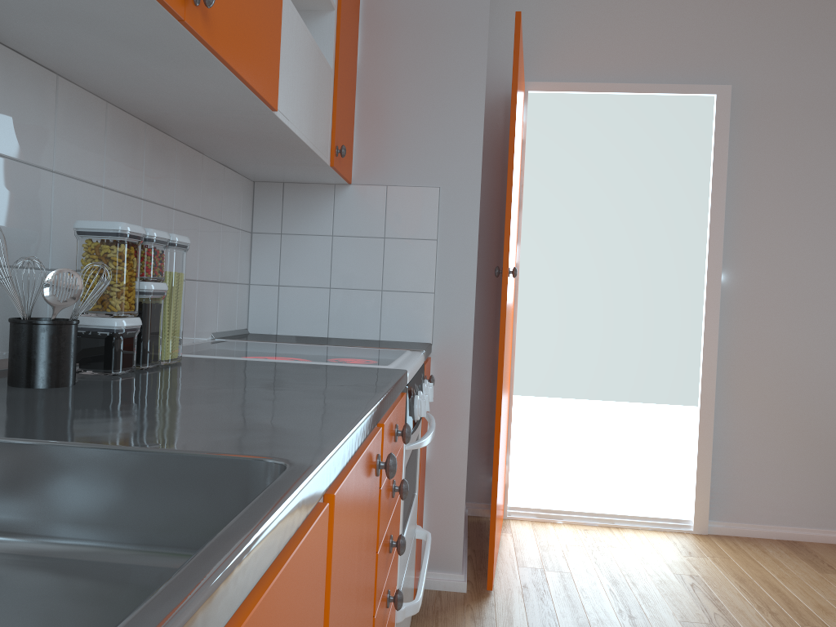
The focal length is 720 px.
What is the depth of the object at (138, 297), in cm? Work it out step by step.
Edges: (115, 221), (115, 374)
Actual span ≈ 29.0 cm
Span in pixels = 374 - 221 = 153 px
Distance = focal length × actual span / span in pixels = 720 × 29.0 / 153 = 136.5 cm
